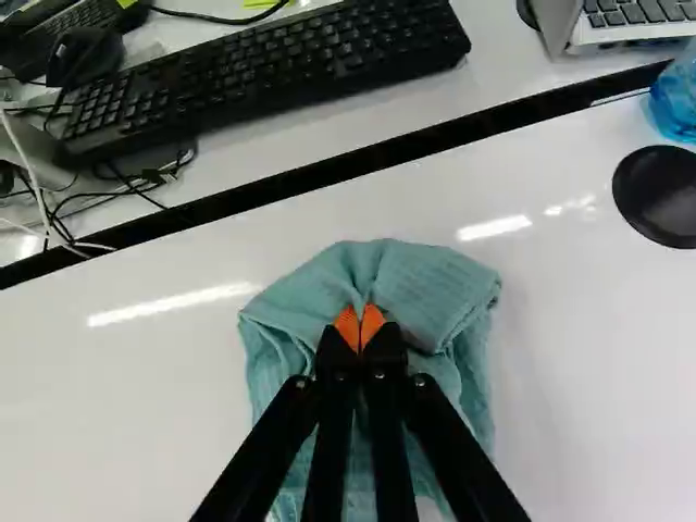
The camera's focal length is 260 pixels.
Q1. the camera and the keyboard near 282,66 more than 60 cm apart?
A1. no

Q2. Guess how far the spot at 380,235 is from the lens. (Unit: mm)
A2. 230 mm

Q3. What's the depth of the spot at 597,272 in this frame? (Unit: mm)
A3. 194 mm

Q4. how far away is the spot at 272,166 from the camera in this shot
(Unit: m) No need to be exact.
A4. 0.26 m

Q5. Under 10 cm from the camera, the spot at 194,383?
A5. no

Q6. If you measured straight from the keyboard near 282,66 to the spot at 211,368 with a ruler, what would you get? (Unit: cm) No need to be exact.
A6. 29 cm

